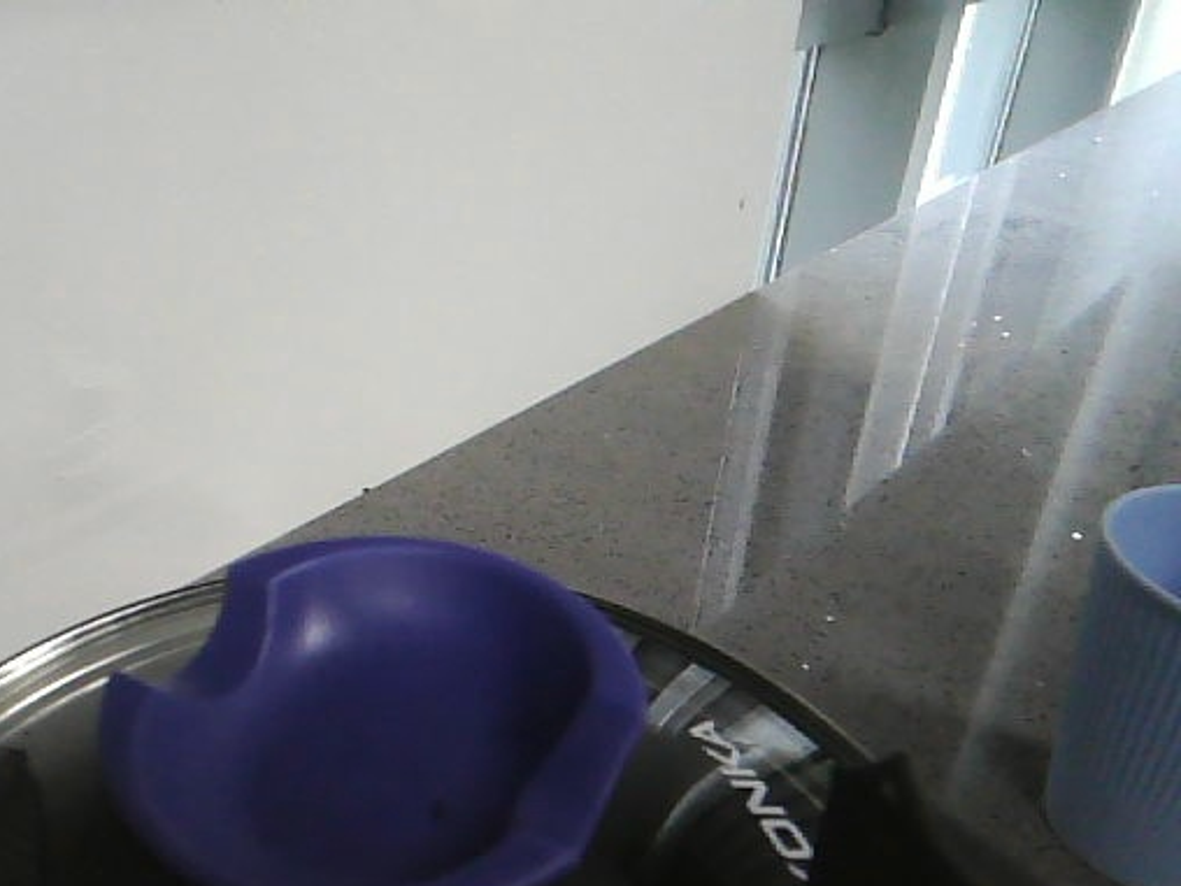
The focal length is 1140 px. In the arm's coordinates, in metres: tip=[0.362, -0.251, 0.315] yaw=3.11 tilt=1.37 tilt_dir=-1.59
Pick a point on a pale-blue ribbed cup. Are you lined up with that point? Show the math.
Pale-blue ribbed cup: pixel (1117, 756)
Spot straight below the gripper: (435, 850)
Offset right in the image ≈ 0.195 m
Offset up in the image ≈ 0.165 m
Image right, in the arm's axes = (cos(yaw), sin(yaw)) = (cos(3.11), sin(3.11)) = (-1.000, 0.032)
Image up, in the arm's axes = (-sin(yaw), cos(yaw)) = (-0.032, -1.000)
Move = offset right * image right + offset up * image up = 0.195 * (-1.000, 0.032) + 0.165 * (-0.032, -1.000) = (-0.200, -0.159) m
Target = tip + move = (0.362, -0.251) + (-0.200, -0.159) = (0.162, -0.410) m
Length of the move = sqrt((-0.200)^2 + (-0.159)^2) = 0.256 m
Lined up (within 0.02 m)? 0.256 >= 0.02, so no
